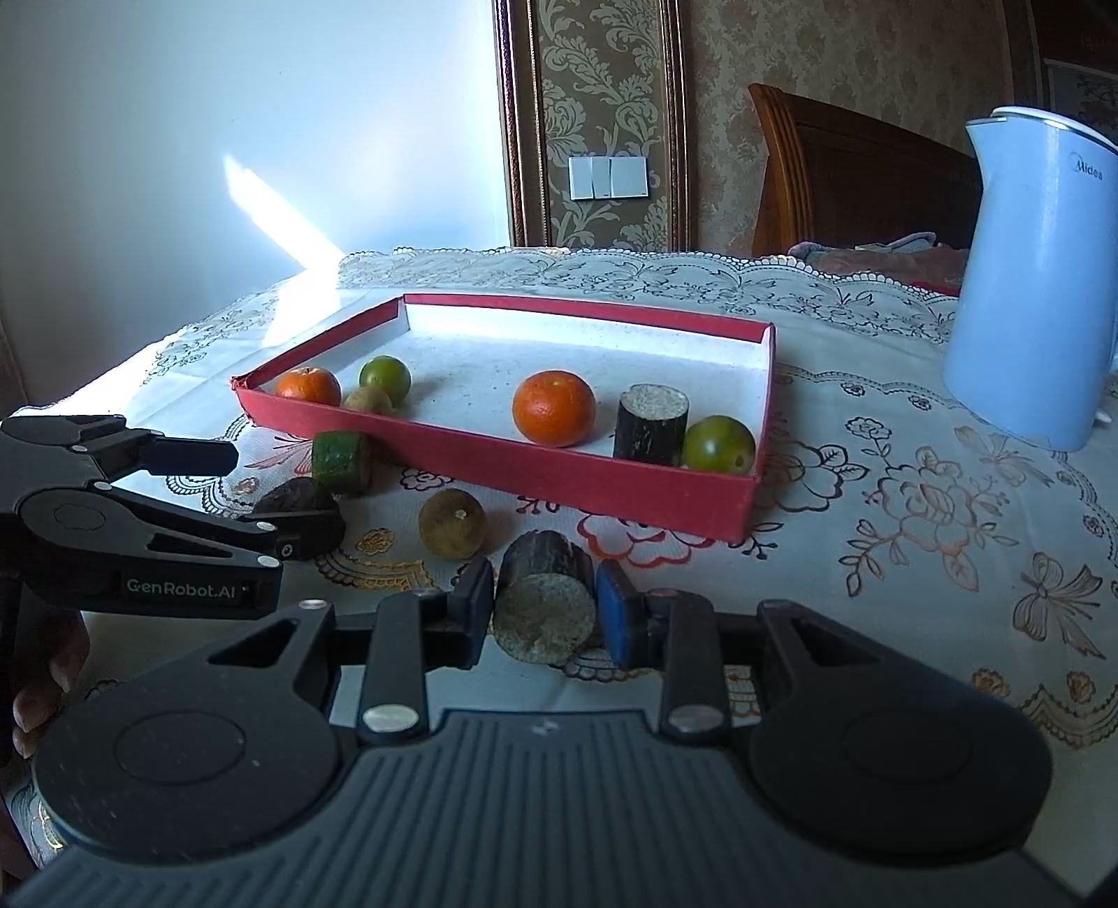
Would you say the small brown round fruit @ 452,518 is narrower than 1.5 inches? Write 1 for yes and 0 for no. 1
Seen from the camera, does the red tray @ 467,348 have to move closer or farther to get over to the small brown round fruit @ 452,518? closer
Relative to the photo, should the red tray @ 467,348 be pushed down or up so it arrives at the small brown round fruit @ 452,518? down
